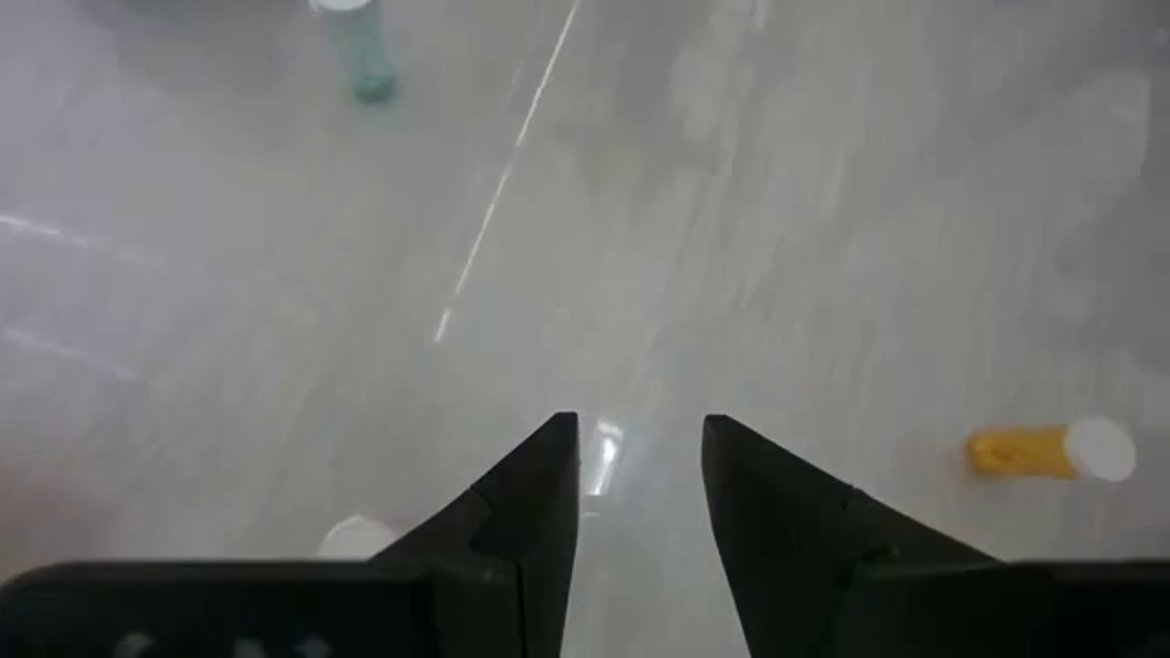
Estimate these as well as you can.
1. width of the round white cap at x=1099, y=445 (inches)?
1.0 inches.
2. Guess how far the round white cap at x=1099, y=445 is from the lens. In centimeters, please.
23.4 centimeters.
